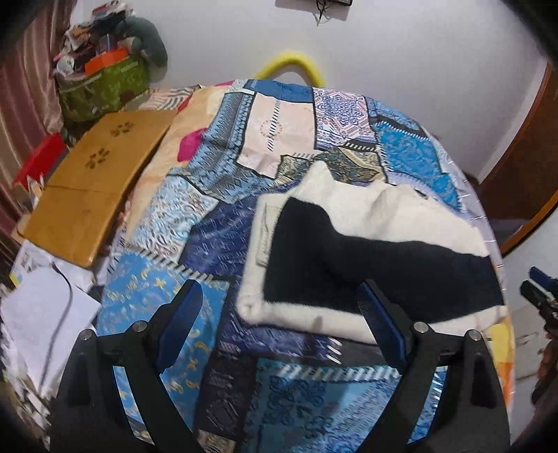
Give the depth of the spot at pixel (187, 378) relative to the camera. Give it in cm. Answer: I'd estimate 15.7 centimeters.
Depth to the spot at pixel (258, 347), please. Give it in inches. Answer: About 7.0 inches.
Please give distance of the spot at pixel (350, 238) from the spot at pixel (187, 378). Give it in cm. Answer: The distance is about 22.2 centimeters.
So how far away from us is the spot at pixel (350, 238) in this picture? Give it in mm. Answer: Estimated at 213 millimeters.
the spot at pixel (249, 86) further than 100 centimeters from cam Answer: No
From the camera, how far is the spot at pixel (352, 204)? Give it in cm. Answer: Approximately 25.4 centimeters.
